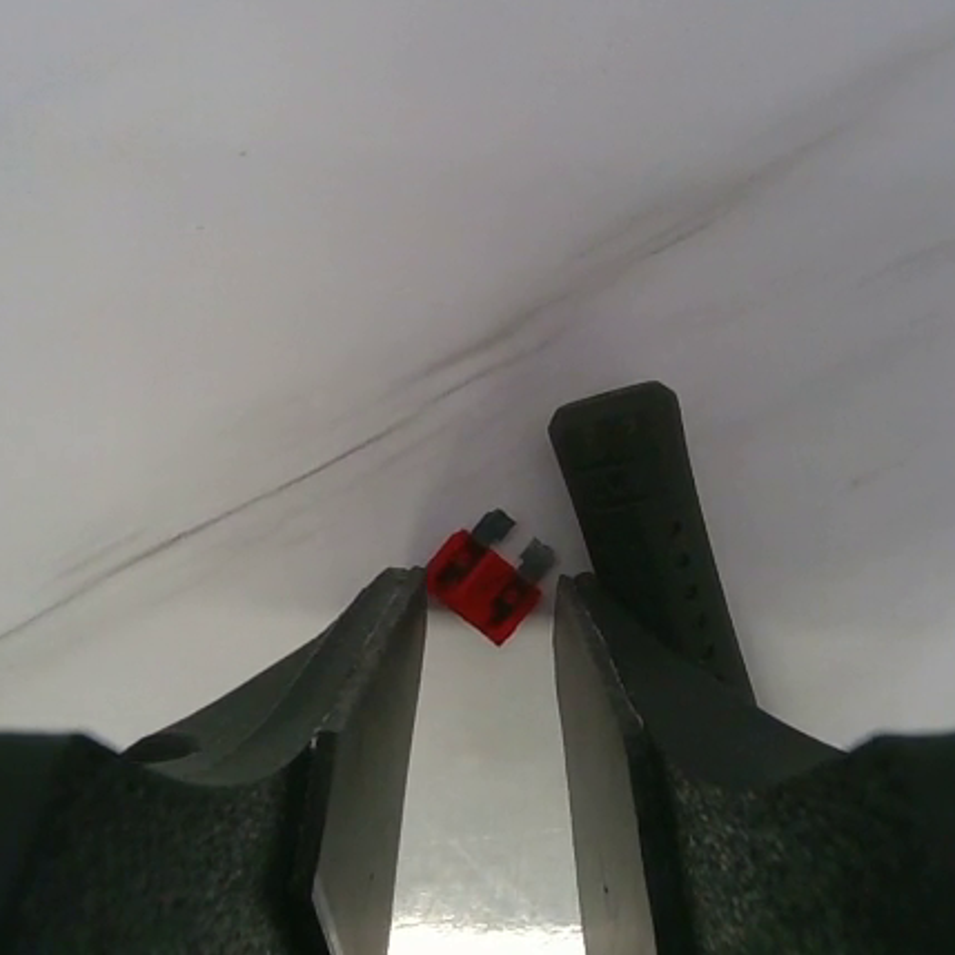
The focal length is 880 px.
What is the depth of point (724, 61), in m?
0.136
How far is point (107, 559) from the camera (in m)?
0.151
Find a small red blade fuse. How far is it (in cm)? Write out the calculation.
Pixel: (490, 577)
Opposite edges: (448, 540), (534, 608)
Span in pixels = √((534 − 448)² + (608 − 540)²) = 110 px
Real span ≈ 1.8 cm
Depth = focal length × real span / span in pixels = 880 × 1.8 / 110 = 14.4 cm
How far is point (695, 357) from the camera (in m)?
0.144
